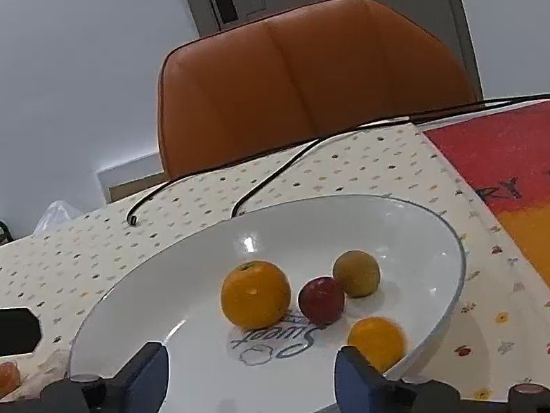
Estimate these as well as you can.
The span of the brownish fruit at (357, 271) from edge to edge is 23 mm.
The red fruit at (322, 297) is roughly 25 mm across.
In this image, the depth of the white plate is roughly 254 mm.
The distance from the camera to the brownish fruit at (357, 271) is 277 mm.
